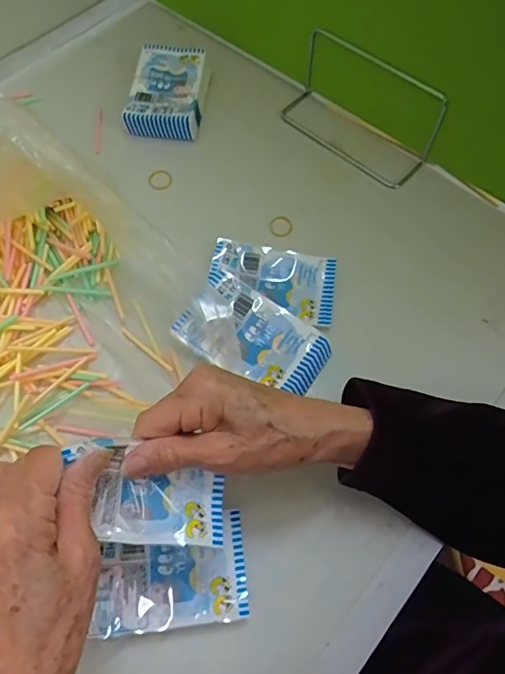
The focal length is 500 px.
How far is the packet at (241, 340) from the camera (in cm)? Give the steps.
Opposite edges: (192, 300), (315, 380)
Physical size ≈ 11.3 cm
Size in the image = √((315 - 192)² + (380 - 300)²) = 147 px
Distance from the camera = focal length · physical size / size in the image = 500 · 11.3 / 147 = 38.4 cm
